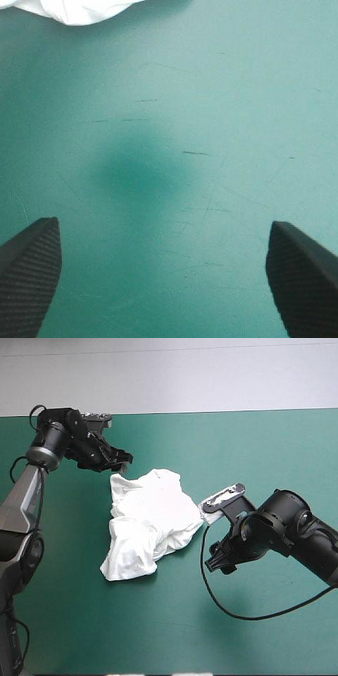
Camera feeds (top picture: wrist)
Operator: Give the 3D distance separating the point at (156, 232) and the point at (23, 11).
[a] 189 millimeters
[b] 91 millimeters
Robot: [a]
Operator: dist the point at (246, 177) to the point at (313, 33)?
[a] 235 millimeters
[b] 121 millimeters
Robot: [b]
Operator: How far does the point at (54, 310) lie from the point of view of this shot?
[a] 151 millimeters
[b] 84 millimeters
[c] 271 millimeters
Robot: [c]
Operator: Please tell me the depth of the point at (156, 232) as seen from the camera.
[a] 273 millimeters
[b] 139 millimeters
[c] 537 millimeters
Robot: [a]
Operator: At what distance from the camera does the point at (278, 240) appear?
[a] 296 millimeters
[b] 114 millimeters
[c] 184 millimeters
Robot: [b]
